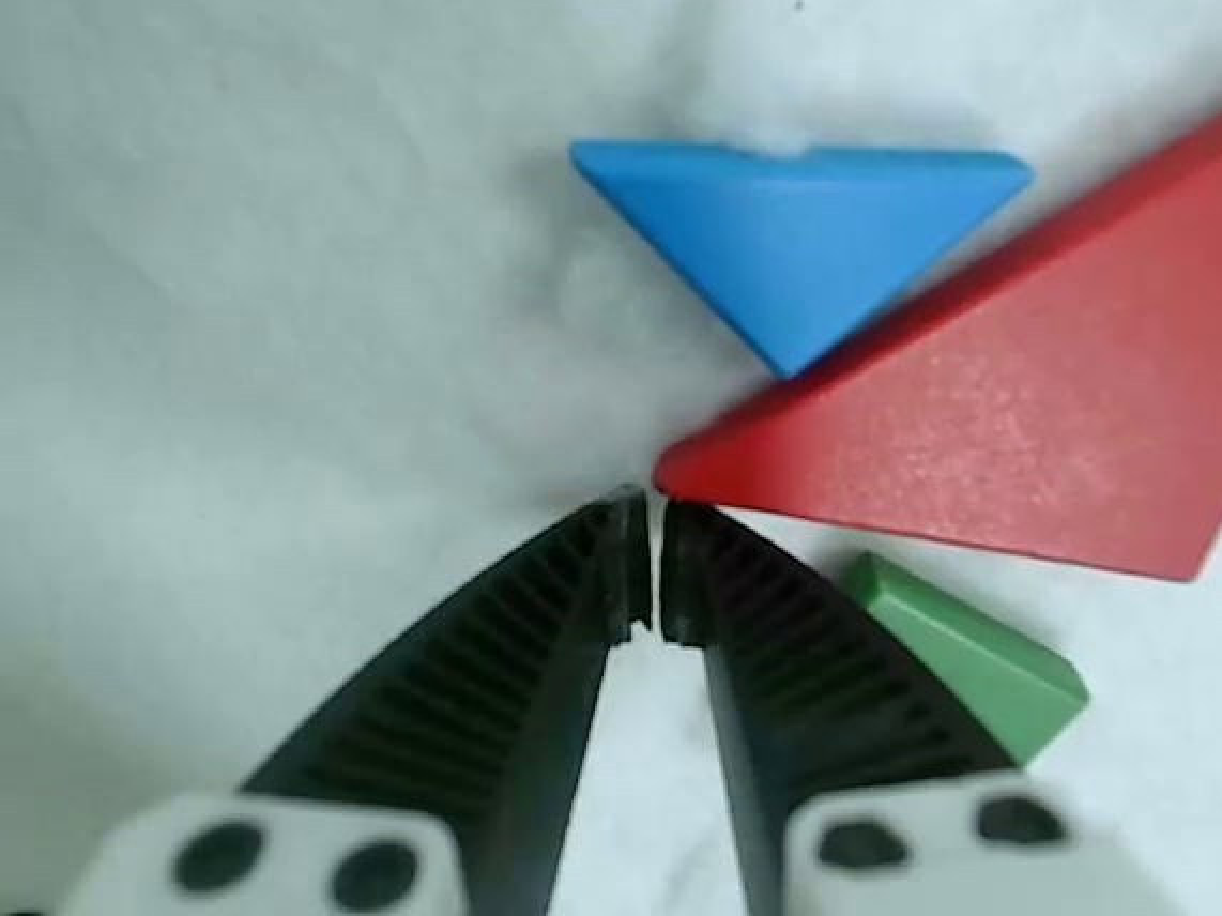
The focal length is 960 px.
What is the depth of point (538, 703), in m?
0.092
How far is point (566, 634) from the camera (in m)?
0.101
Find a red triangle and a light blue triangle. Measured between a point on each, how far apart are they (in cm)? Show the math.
Red triangle: pixel (1068, 403), depth: about 11.1 cm
Light blue triangle: pixel (803, 234), depth: about 10.1 cm
Offset across the image: about 3.6 cm
Depth offset = 11.1 - 10.1 = 1.0 cm
Total distance = sqrt(offset across the image^2 + depth offset^2) = sqrt(3.6^2 + 1.0^2) = 3.7 cm
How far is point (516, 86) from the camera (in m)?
0.104
